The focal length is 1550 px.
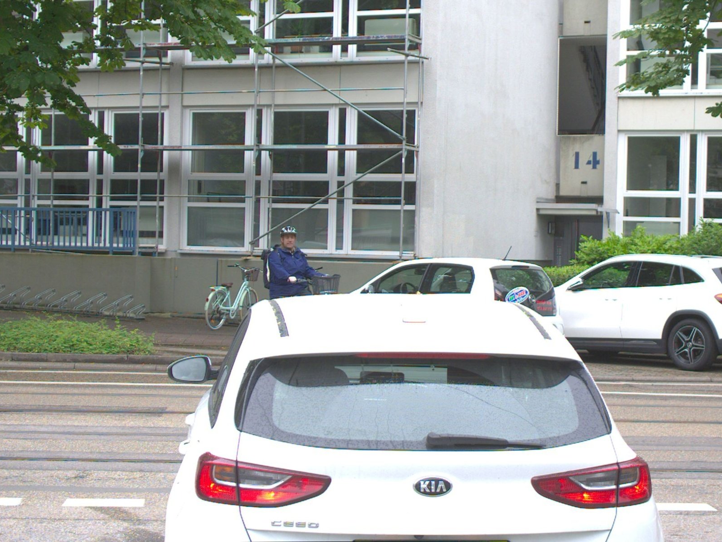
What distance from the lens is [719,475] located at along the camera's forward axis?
1108 cm

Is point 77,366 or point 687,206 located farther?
point 687,206

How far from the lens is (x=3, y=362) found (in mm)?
19285

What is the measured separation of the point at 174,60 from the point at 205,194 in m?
2.79

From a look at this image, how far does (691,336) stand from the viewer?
21.1 metres

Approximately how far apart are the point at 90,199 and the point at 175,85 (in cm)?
313

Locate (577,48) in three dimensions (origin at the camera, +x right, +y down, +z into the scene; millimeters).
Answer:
(5320, -5425, 37867)

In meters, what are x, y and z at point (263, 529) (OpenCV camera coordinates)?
(-0.31, 0.82, 4.95)

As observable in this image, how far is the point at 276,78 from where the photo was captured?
3055cm

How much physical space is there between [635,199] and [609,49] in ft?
30.0

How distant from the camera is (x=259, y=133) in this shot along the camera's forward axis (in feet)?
111

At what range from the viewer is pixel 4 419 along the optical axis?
13.1 metres

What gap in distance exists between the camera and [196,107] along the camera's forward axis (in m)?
31.3

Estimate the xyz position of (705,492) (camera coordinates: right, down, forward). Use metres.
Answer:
(2.29, 1.46, 10.29)

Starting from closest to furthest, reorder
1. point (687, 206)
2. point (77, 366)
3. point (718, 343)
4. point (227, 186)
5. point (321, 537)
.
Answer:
1. point (321, 537)
2. point (77, 366)
3. point (718, 343)
4. point (227, 186)
5. point (687, 206)

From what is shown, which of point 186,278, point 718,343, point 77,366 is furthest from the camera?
point 186,278

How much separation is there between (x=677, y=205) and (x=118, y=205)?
45.7 ft

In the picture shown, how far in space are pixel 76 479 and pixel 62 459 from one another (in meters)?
0.82

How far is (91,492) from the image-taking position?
9.89 meters

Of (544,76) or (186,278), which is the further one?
(544,76)

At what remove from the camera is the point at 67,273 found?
30626 mm

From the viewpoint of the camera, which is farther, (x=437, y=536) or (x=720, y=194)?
(x=720, y=194)

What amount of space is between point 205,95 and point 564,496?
26808 millimetres
